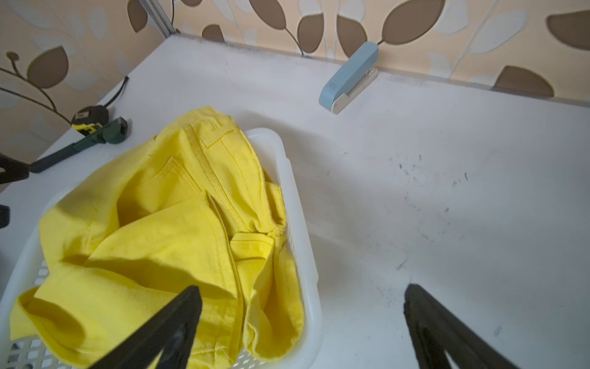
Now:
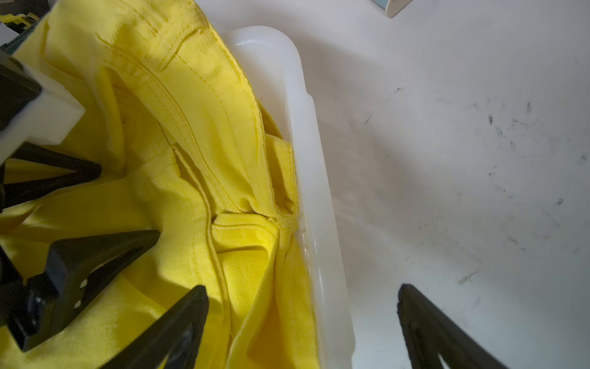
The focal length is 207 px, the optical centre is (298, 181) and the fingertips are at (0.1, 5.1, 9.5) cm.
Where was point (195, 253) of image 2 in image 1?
[220, 259]
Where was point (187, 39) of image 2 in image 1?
[226, 133]
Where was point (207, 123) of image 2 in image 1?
[231, 179]
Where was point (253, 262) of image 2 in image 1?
[257, 265]
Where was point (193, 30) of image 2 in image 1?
[231, 130]
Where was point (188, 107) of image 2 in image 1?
[218, 169]
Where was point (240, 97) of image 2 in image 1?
[250, 162]
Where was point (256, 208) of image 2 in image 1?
[259, 228]
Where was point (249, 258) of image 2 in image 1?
[254, 263]
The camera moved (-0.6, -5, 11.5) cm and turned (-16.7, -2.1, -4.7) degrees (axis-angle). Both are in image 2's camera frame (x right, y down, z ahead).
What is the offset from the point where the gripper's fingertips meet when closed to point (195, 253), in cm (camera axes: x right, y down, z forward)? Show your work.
Same point in image 1: (220, 259)
Lens distortion: small
Corrected for the turn = (220, 259) rotated by (16.7, 2.1, 4.7) degrees = (229, 189)
Disparity in y = 189 - 253 = -64 px
Pixels from centre = 189 - 181 = 8 px
Depth = (focal length * move down - pixels from centre * move ahead) / disparity = (207 * (-5) - 8 * 11.5) / (-64) = (-1035 - 92) / (-64) = -1127 / (-64) = 17.6 cm
Right of the camera ≈ -8.8 cm
Down from the camera ≈ 5.8 cm
From the fingertips = (right, down, depth) - fingertips = (-8.8, 5.8, 17.6) - (0.1, 5.1, 9.5) = (-8.9, 0.7, 8.1) cm
Would the fingertips close on that exact spot? no
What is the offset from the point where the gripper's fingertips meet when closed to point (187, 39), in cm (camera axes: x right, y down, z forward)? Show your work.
Same point in image 1: (226, 133)
Lens distortion: small
Corrected for the turn = (226, 133) rotated by (16.7, 2.1, 4.7) degrees = (233, 57)
Disparity in x = 233 - 187 = 46 px
Pixels from centre = 233 - 298 = -65 px
Depth = (focal length * move right - pixels from centre * move ahead) / disparity = (207 * (-0.6) - (-65) * 11.5) / 46 = (-124.2 - (-747.5)) / 46 = 623.3 / 46 = 13.5 cm
Right of the camera ≈ -7.2 cm
Down from the camera ≈ -8.6 cm
From the fingertips = (right, down, depth) - fingertips = (-7.2, -8.6, 13.5) - (0.1, 5.1, 9.5) = (-7.3, -13.7, 4.0) cm
Would the fingertips close on that exact spot? no
